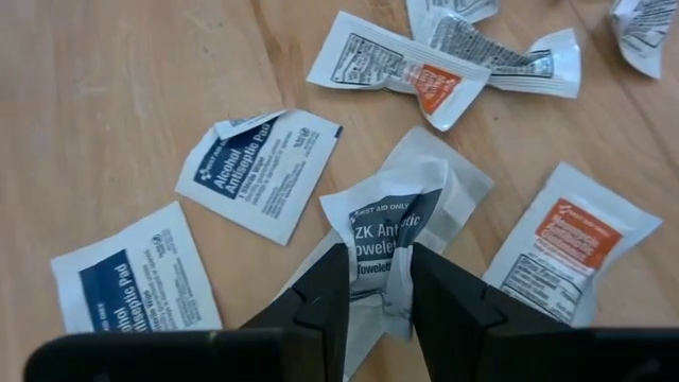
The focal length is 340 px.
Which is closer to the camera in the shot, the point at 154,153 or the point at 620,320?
the point at 620,320

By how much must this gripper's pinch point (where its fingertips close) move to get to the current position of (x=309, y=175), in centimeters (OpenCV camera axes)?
(-2.2, -2.6, 1.6)

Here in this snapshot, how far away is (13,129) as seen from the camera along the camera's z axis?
0.147m

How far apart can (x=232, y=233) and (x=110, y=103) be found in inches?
3.25

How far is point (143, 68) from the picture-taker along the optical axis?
0.148 metres

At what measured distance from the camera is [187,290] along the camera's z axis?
0.119 metres

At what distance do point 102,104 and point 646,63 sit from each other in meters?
0.211

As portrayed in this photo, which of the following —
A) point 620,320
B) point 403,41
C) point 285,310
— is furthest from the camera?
point 403,41

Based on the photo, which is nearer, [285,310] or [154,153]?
[285,310]

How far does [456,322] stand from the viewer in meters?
0.069

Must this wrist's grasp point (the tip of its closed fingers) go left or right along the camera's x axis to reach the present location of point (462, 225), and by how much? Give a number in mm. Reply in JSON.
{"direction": "right", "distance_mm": 30}

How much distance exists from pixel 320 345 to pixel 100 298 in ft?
0.355

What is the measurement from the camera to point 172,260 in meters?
0.123

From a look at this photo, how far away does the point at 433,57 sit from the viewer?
12.6cm

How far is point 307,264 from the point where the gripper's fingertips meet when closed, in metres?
0.024

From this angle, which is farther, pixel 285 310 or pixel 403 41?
pixel 403 41

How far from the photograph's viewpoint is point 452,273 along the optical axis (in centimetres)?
8.1

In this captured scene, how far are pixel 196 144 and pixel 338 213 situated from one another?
0.065 m

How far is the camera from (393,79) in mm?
127

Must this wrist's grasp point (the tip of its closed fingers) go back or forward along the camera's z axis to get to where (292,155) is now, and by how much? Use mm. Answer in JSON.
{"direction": "forward", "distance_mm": 18}

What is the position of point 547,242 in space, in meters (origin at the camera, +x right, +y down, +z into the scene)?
(0.066, 0.015, 0.109)

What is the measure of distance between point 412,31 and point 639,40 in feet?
0.259

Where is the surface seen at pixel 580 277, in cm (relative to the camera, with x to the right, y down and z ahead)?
(7.4, 2.6, 10.5)

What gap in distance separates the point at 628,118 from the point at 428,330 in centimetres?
10.4

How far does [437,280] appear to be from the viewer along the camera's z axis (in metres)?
0.078

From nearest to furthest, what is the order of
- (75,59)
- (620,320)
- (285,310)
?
(285,310)
(620,320)
(75,59)

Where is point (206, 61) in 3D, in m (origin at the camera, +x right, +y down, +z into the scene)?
(-0.058, -0.057, 0.145)
